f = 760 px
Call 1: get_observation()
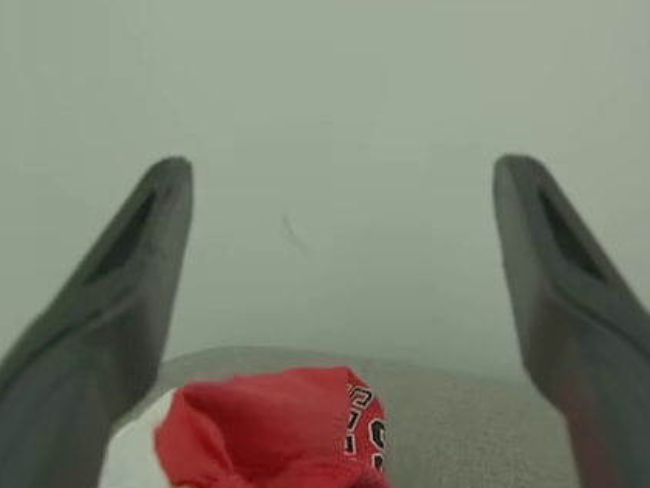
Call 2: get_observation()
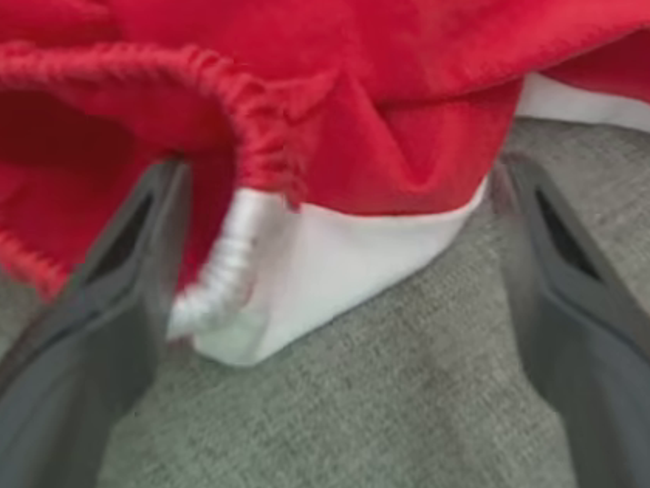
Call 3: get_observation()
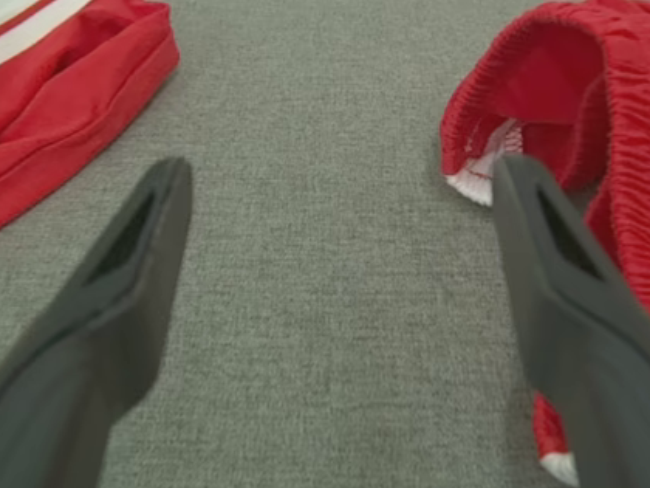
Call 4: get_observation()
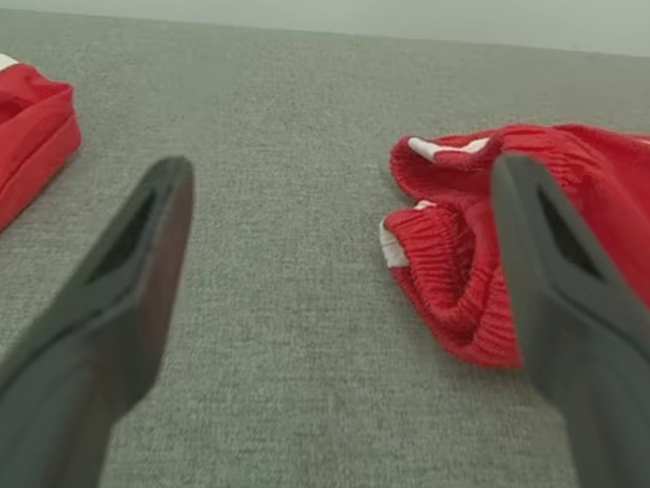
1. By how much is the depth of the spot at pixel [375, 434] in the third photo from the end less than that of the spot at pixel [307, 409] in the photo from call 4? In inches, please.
3.6 inches
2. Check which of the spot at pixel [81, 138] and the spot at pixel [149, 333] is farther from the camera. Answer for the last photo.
the spot at pixel [81, 138]
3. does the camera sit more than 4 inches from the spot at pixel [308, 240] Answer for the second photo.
yes
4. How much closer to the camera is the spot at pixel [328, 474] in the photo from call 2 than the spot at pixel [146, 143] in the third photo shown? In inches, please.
5.6 inches
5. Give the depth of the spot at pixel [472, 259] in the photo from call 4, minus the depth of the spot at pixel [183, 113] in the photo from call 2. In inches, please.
4.9 inches
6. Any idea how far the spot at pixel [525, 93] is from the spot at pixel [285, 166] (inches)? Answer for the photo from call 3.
3.2 inches
